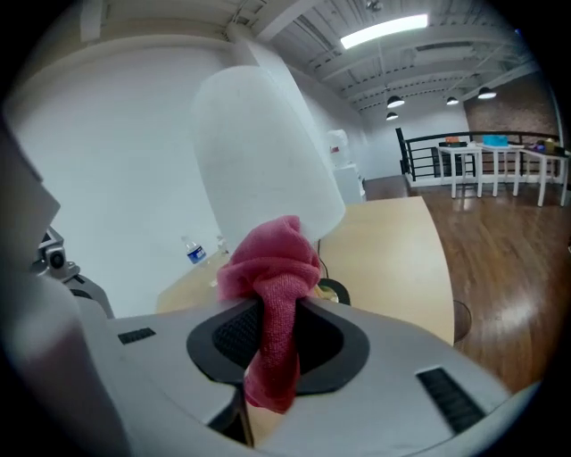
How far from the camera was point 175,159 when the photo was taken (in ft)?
2.076

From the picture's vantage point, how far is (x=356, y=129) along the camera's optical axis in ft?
11.334

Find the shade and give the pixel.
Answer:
(259, 153)

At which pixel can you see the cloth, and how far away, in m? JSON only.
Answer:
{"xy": [272, 294], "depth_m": 0.084}

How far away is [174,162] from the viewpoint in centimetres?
63.1

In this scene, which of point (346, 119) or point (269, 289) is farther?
point (346, 119)

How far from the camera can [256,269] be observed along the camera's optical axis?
0.315 ft

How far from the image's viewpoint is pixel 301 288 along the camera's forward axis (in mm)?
89

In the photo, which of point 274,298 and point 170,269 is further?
point 170,269

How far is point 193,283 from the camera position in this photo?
0.550m

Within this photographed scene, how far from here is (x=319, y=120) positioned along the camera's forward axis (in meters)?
2.137

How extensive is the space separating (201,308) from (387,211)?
0.622 m

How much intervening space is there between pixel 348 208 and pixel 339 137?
1.267 m

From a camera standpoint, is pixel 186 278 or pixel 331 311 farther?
pixel 186 278

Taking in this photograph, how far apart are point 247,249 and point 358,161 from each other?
430.2 cm

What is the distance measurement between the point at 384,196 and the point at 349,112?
312.3 cm

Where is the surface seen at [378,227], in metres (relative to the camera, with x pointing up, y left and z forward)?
(-0.002, -0.332, 0.404)

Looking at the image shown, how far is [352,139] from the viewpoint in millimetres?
3211

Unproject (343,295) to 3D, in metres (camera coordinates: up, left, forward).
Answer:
(-0.137, -0.120, 0.234)
